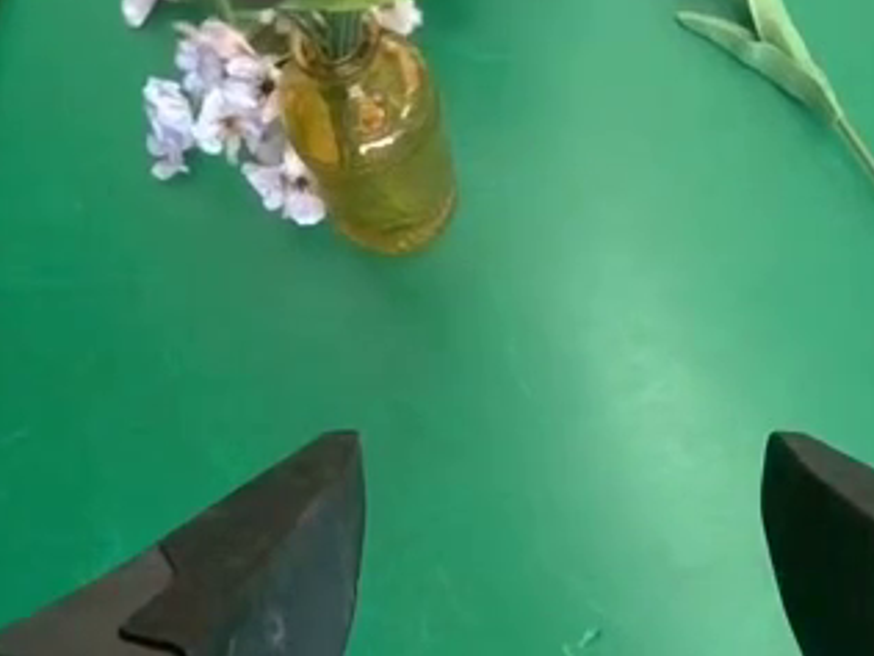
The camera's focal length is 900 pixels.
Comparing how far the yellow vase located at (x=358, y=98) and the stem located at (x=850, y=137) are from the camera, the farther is the stem.
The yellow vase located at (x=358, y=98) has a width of six centimetres.
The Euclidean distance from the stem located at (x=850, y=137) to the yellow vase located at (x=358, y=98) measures twenty-four centimetres.
